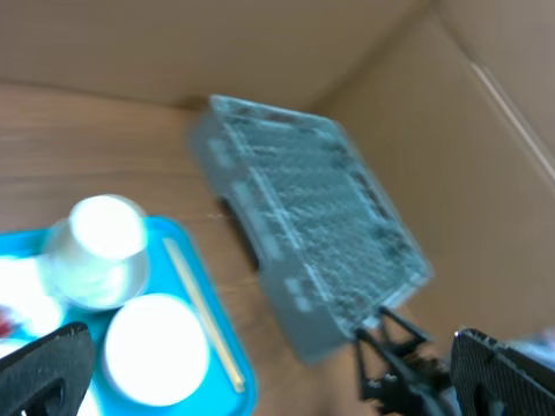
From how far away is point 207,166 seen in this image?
0.699m

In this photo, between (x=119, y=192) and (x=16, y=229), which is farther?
(x=119, y=192)

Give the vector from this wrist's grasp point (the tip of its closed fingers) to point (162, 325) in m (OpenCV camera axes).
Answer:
(-0.129, 0.100, 0.330)

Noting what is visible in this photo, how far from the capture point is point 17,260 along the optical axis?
0.400m

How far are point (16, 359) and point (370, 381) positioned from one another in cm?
42.6

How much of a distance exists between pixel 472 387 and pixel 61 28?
1.918 ft

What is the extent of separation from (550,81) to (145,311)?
0.887 m

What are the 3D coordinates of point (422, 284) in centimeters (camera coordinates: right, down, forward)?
(37.6, 20.0, 97.6)

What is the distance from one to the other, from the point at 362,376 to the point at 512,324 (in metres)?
0.622

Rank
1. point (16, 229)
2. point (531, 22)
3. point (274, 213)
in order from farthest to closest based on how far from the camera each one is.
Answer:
point (531, 22) > point (274, 213) > point (16, 229)

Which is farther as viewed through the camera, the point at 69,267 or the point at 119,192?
the point at 119,192

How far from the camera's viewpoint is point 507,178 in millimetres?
840

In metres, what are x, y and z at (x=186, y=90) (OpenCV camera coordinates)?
(-0.177, -0.228, 0.729)

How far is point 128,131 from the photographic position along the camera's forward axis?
624 millimetres

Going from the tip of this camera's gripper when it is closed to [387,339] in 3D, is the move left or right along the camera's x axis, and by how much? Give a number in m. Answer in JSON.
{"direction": "right", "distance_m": 0.154}

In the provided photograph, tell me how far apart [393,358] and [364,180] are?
0.654 meters

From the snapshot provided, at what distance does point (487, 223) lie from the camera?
872mm

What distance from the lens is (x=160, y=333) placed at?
0.419m

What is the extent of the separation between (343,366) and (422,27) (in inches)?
31.22

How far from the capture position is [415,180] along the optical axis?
962mm

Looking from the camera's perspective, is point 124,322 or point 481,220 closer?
point 124,322

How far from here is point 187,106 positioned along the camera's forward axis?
0.777 m

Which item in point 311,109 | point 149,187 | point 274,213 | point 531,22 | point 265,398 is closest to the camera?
point 265,398

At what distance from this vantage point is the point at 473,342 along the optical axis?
8.7 centimetres

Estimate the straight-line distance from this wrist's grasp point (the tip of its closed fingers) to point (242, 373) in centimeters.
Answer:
46.9

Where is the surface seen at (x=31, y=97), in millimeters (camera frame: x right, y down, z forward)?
(-349, -157, 526)

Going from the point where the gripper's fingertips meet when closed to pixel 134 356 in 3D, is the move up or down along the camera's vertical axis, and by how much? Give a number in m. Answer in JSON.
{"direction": "down", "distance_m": 0.122}
